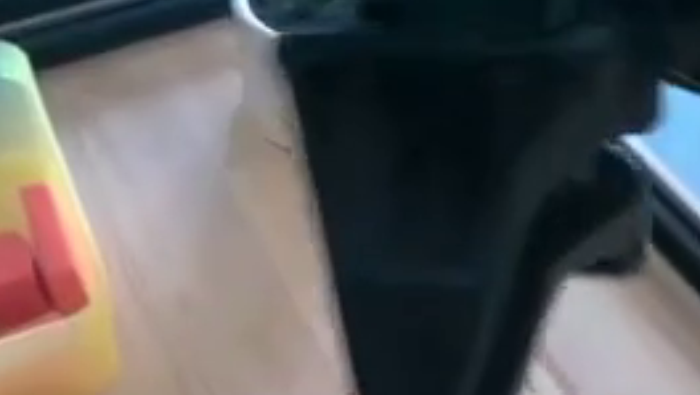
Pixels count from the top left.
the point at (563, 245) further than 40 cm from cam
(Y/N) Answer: N.
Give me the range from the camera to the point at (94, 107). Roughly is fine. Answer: 52 cm.
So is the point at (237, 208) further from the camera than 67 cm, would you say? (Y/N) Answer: N.
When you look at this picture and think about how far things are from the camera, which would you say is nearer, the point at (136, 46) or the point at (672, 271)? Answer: The point at (672, 271).
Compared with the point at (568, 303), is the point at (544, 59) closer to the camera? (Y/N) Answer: Y.
